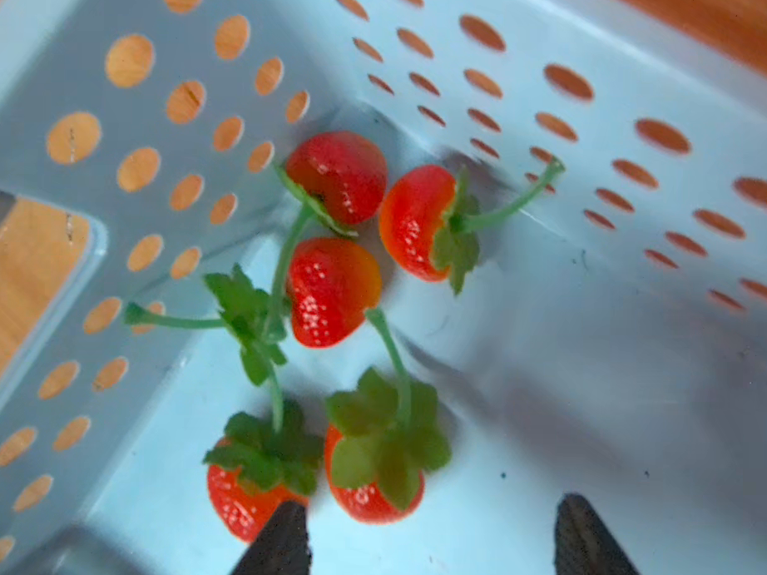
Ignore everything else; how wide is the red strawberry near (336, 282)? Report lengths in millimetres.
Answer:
23mm
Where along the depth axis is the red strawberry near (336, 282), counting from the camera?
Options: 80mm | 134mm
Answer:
134mm
